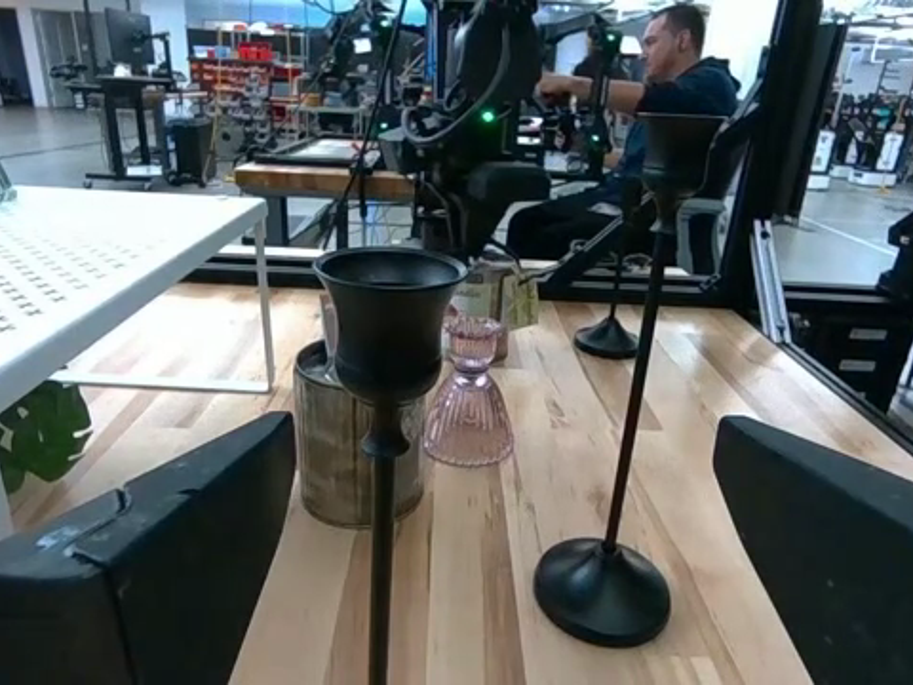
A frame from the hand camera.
How far is the fingertip position from the leafy plant @ (42, 427) (inches)? Number only.
=> 12.1
How far sideways must you move the gripper to be aligned with the black stemmed holder @ (600, 587) (inches)?
=> right 2.4
How far ahead, along the approach direction, is the black stemmed holder @ (600, 587) from the gripper fingers (inches)? Number only.
=> 5.8
